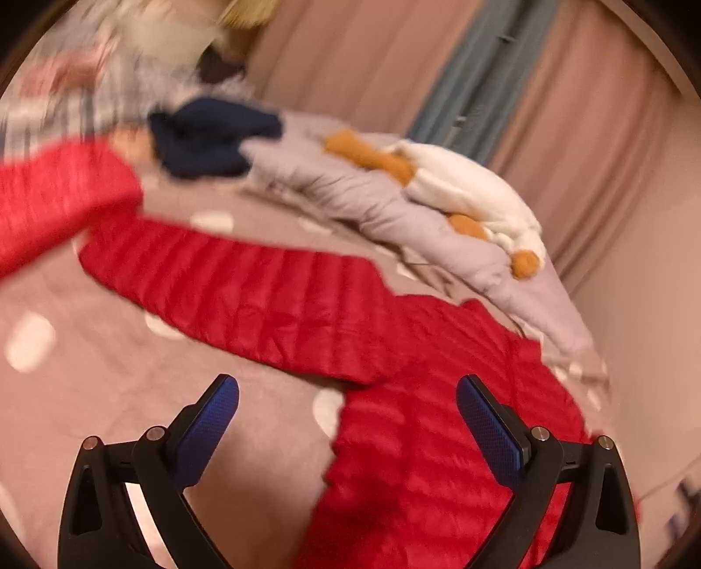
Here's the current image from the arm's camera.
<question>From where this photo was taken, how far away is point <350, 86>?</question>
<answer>Roughly 965 millimeters</answer>
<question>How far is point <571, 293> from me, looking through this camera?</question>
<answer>Roughly 1156 millimeters</answer>
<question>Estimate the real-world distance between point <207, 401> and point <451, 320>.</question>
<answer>Roughly 336 millimeters</answer>
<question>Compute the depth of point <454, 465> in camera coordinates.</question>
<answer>Roughly 195 millimeters</answer>
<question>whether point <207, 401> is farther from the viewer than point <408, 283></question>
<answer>No</answer>
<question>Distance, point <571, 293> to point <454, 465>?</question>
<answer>Roughly 1526 millimeters</answer>
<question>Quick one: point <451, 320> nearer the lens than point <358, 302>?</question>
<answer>No</answer>
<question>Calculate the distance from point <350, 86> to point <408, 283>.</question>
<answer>Roughly 1110 millimeters</answer>
